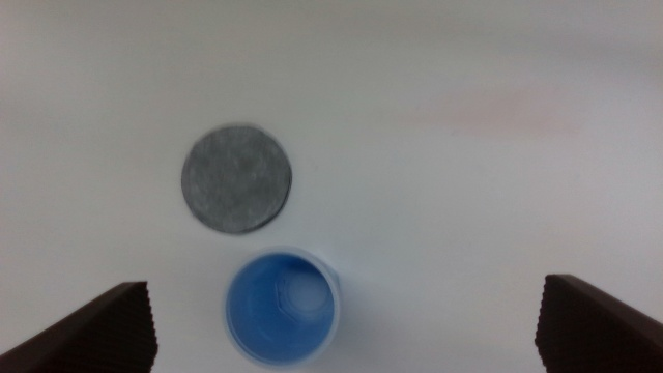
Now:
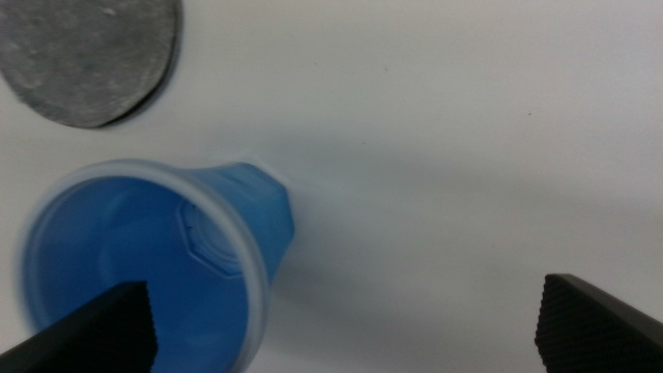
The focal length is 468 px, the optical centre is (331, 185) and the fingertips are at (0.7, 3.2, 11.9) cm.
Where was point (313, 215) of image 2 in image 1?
[351, 292]
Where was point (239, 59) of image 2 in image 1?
[320, 204]
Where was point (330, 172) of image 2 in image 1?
[363, 267]
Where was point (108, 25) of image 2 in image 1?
[252, 182]
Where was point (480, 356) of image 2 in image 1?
out of view
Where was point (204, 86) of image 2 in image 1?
[299, 216]
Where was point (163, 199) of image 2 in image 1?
[274, 274]
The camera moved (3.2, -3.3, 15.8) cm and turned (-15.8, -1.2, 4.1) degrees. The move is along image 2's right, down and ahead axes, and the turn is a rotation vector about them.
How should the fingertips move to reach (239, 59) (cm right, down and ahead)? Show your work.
Same point in image 1: (320, 204)
Lens distortion: small
Without the rotation = (320, 204) rotated by (15.8, 1.2, -4.1) degrees = (326, 73)
Shift in x = 326 - 239 = 87 px
Pixels from centre = 326 - 331 = -5 px
Depth = (focal length · move right - pixels from centre · move ahead) / shift = (468 · 3.2 - (-5) · 15.8) / 87 = (1497.6 - (-79)) / 87 = 1576.6 / 87 = 18.1 cm
Right of the camera = (x - centre x) · depth / focal length = (239 - 331) · 18.1 / 468 = -3.6 cm
Down from the camera = (y - centre y) · depth / focal length = (59 - 185) · 18.1 / 468 = -4.9 cm
Offset = (right, down, depth) - fingertips = (-3.6, -4.9, 18.1) - (0.7, 3.2, 11.9) = (-4.3, -8.1, 6.2) cm
Would closing now pinch that exact spot? no
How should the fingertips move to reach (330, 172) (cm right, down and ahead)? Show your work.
Same point in image 1: (363, 267)
Lens distortion: small
Without the rotation = (363, 267) rotated by (15.8, 1.2, -4.1) degrees = (374, 134)
Shift in x = 374 - 330 = 44 px
Pixels from centre = 374 - 331 = 43 px
Depth = (focal length · move right - pixels from centre · move ahead) / shift = (468 · 3.2 - 43 · 15.8) / 44 = (1497.6 - 679.4) / 44 = 818.2 / 44 = 18.6 cm
Right of the camera = (x - centre x) · depth / focal length = (330 - 331) · 18.6 / 468 = 0.0 cm
Down from the camera = (y - centre y) · depth / focal length = (172 - 185) · 18.6 / 468 = -0.5 cm
Offset = (right, down, depth) - fingertips = (0.0, -0.5, 18.6) - (0.7, 3.2, 11.9) = (-0.7, -3.7, 6.7) cm
Would closing now pinch that exact spot? no
